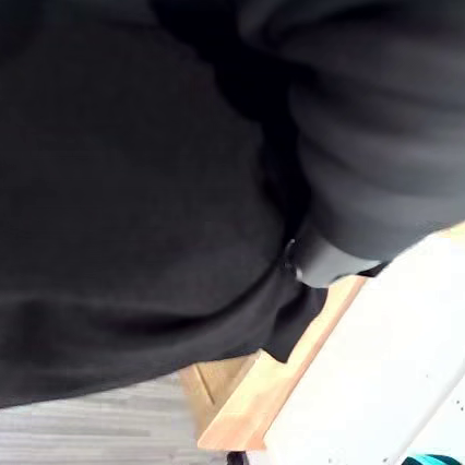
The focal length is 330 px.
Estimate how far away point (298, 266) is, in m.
0.087
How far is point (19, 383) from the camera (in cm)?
8.0
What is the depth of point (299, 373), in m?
0.385
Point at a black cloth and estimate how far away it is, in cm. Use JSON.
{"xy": [90, 233], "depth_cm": 6.9}
